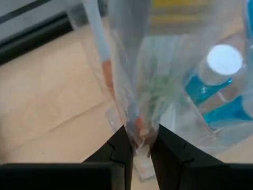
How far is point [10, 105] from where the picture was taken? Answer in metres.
Roughly 0.211 m.
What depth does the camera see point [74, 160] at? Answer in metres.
I'd say 0.188 m.
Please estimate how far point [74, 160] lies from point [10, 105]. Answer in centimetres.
Estimated: 10.8 cm.
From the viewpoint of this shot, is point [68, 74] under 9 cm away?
no
